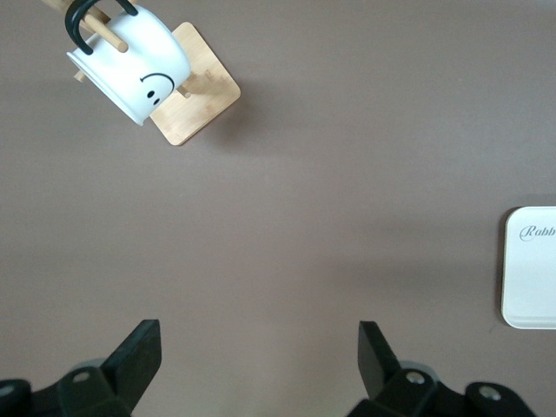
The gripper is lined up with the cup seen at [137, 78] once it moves 5.1 in to the left and 7.0 in up.
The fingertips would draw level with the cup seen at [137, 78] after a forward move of 7.1 in.
